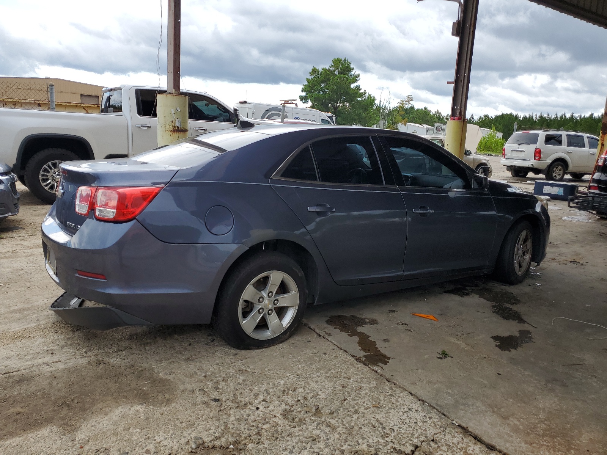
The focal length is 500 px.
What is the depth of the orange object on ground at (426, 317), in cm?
412.5
